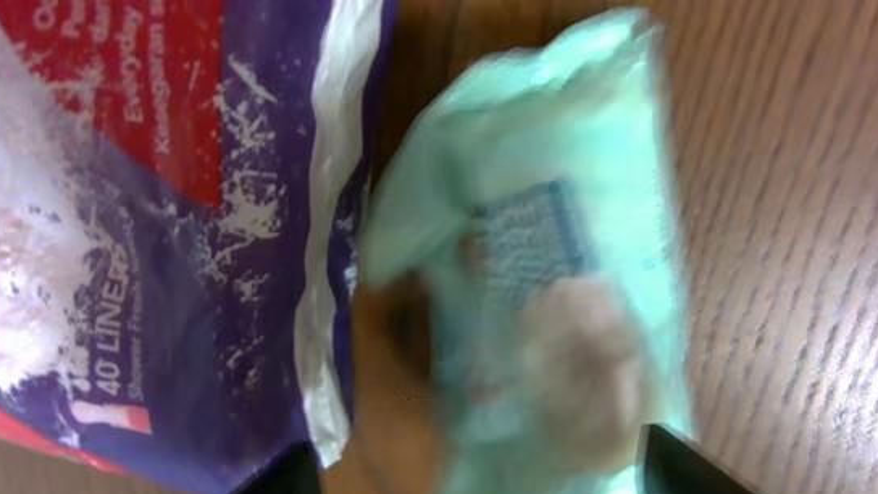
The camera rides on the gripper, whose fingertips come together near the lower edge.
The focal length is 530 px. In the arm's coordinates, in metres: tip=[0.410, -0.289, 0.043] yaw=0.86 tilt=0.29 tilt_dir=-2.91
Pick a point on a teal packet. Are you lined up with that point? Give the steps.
Teal packet: pixel (523, 212)
Where the gripper would land: (512, 368)
Offset right in the picture ≈ 0.004 m
Offset up in the picture ≈ 0.044 m
Picture right, in the arm's axes = (cos(yaw), sin(yaw)) = (cos(0.86), sin(0.86)) = (0.652, 0.758)
Picture up, in the arm's axes = (-sin(yaw), cos(yaw)) = (-0.758, 0.652)
Move = offset right × picture right + offset up × picture up = 0.004 × (0.652, 0.758) + 0.044 × (-0.758, 0.652) = (-0.031, 0.032) m
Target = tip + move = (0.410, -0.289) + (-0.031, 0.032) = (0.379, -0.257) m
Distance to move = √((-0.031)² + 0.032²) = 0.045 m
Lined up (within 0.02 m)? 0.045 ≥ 0.02, so no
